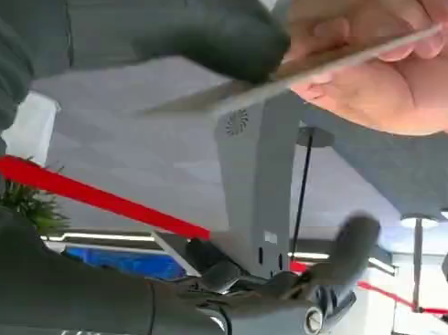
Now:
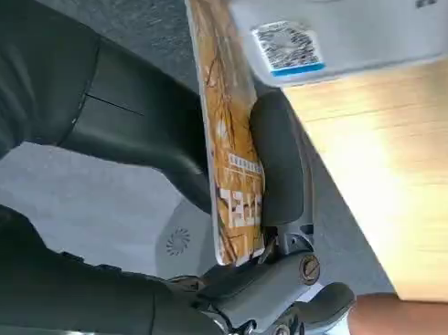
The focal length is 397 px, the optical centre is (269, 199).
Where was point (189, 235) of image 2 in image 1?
[247, 114]
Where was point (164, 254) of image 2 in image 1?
[223, 136]
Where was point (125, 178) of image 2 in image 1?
[175, 81]
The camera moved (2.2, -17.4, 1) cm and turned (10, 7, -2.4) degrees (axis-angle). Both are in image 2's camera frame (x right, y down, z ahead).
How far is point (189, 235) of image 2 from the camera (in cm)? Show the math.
Match in image 1: (247, 114)
Lens distortion: small
Without the rotation = (247, 114) rotated by (-10, -7, 2.4) degrees = (201, 182)
Parallax in y = 182 − 235 = -53 px
Pixels from centre = 182 − 199 = -17 px
Depth = (focal length × move down − pixels from centre × move ahead) ÷ parallax = (397 × (-17.4) − (-17) × 1) ÷ (-53) = (-6907.8 − (-17)) ÷ (-53) = -6890.8 ÷ (-53) = 130.0 cm
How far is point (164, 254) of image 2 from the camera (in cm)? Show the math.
Match in image 1: (223, 136)
Lens distortion: small
Without the rotation = (223, 136) rotated by (-10, -7, 2.4) degrees = (175, 202)
Parallax in y = 202 − 254 = -52 px
Pixels from centre = 202 − 199 = 3 px
Depth = (focal length × move down − pixels from centre × move ahead) ÷ parallax = (397 × (-17.4) − 3 × 1) ÷ (-52) = (-6907.8 − 3) ÷ (-52) = -6910.8 ÷ (-52) = 132.9 cm
